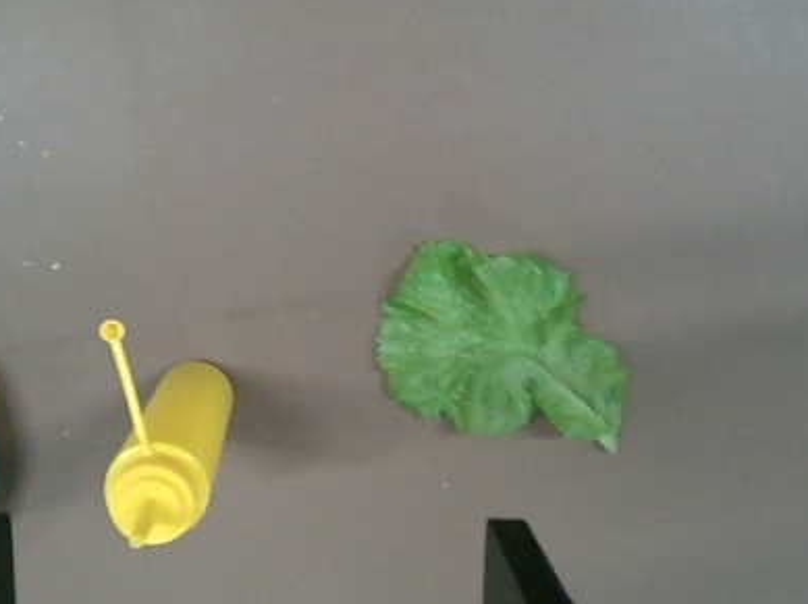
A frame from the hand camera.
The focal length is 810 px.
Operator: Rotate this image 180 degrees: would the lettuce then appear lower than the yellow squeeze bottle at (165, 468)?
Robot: yes
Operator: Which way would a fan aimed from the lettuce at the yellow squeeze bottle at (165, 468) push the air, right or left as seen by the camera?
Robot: left
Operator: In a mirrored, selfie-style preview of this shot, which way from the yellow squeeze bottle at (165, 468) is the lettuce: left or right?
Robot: left
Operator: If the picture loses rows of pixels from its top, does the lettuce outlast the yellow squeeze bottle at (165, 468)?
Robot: no
